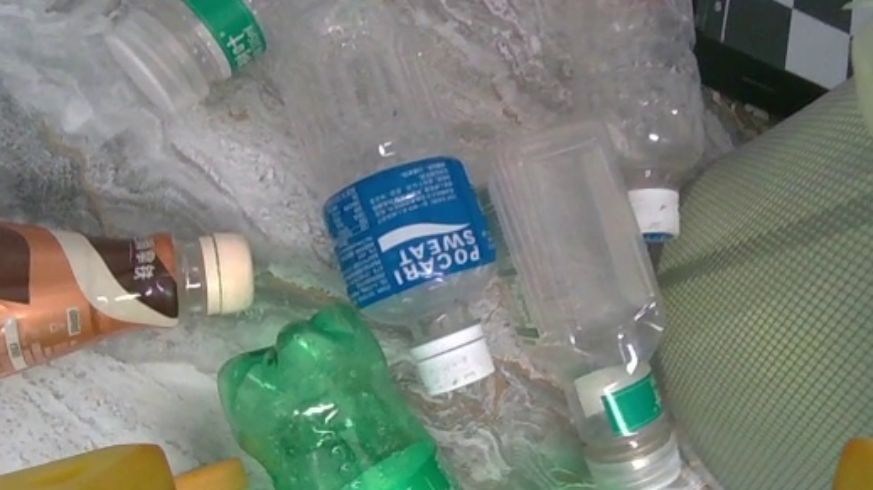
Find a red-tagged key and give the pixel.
I can't see the red-tagged key here.
